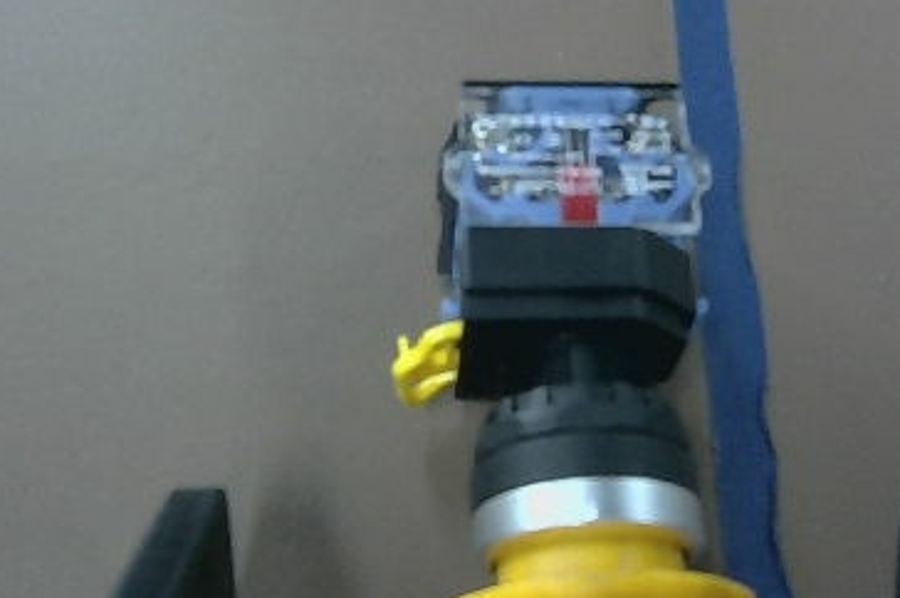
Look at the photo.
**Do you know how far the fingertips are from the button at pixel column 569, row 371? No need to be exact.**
3 cm.

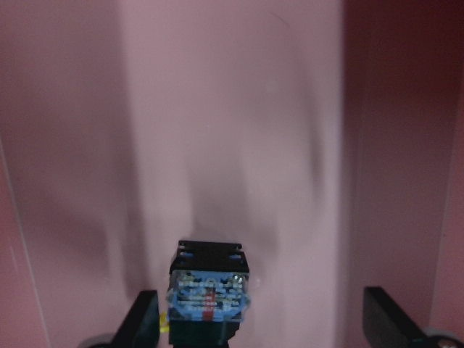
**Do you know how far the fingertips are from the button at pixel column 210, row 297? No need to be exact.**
3 cm.

